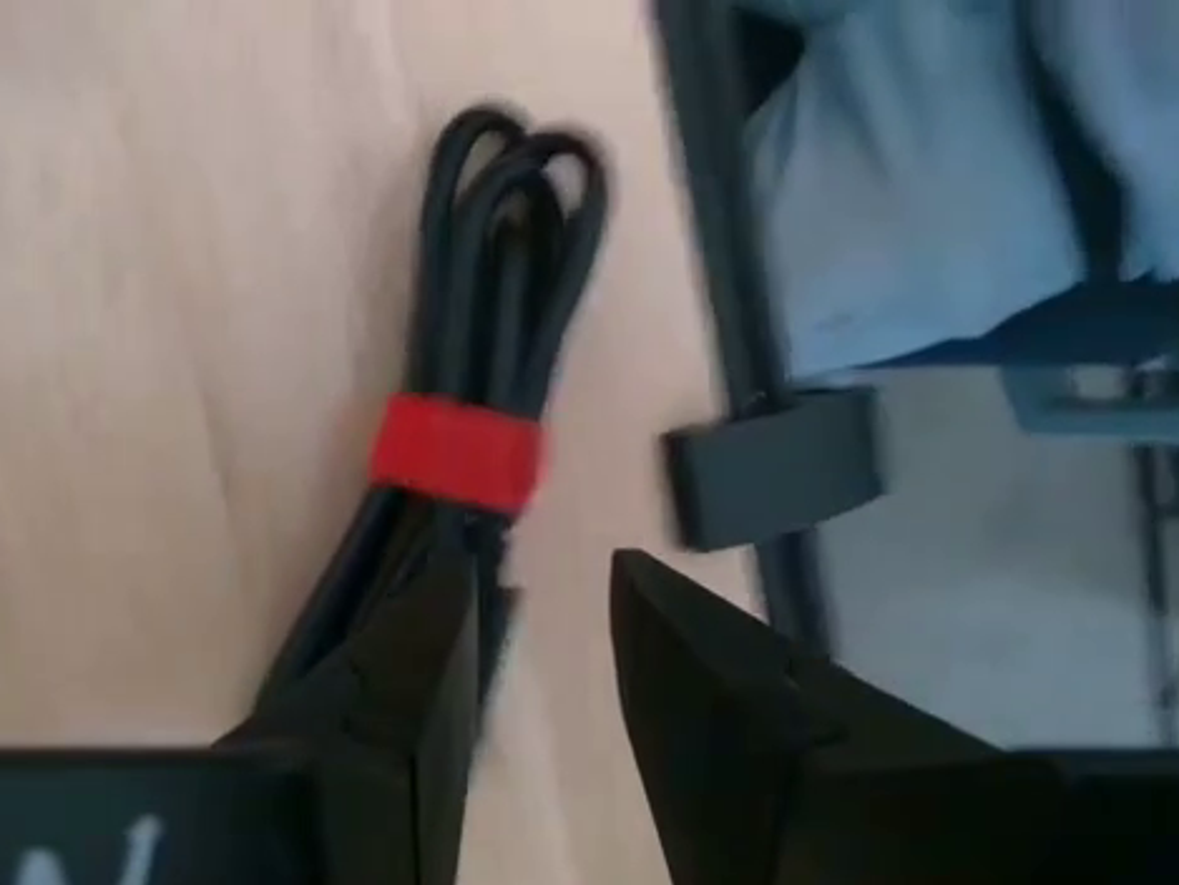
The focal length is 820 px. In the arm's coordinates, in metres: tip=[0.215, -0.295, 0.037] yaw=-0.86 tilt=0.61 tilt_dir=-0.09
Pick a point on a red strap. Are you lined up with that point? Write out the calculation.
Red strap: at (458, 451)
Where the gripper would land if lowered vertically: (421, 567)
Gap right in the picture ≈ -0.005 m, ignoring height (the point only appears right of the landing spot because of the viewpoint)
Gap up in the picture ≈ 0.020 m
Picture right, in the arm's axes = (cos(yaw), sin(yaw)) = (cos(-0.86), sin(-0.86)) = (0.652, -0.758)
Picture up, in the arm's axes = (-sin(yaw), cos(yaw)) = (0.758, 0.652)
Move = gap right · picture right + gap up · picture up = -0.005 · (0.652, -0.758) + 0.020 · (0.758, 0.652) = (0.012, 0.017) m
Target = tip + move = (0.215, -0.295) + (0.012, 0.017) = (0.227, -0.278) m
Distance to move = √(0.012² + 0.017²) = 0.021 m
Lined up (within 0.02 m)? 0.021 ≥ 0.02, so no
